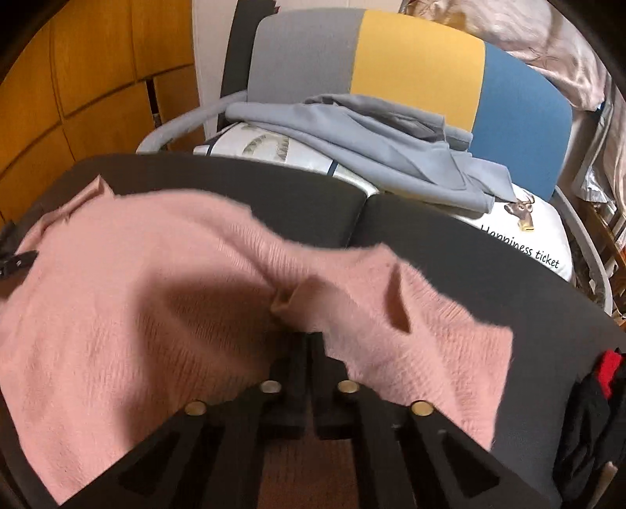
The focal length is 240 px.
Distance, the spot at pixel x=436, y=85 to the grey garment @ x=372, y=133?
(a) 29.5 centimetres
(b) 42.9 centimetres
(a) 29.5 centimetres
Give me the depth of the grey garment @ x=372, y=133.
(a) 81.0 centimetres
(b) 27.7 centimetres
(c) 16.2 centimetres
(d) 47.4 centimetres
(d) 47.4 centimetres
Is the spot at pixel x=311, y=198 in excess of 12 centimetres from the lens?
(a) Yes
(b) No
(a) Yes
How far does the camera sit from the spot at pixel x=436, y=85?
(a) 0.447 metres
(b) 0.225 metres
(a) 0.447 metres
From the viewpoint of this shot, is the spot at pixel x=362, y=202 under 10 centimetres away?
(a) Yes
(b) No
(b) No
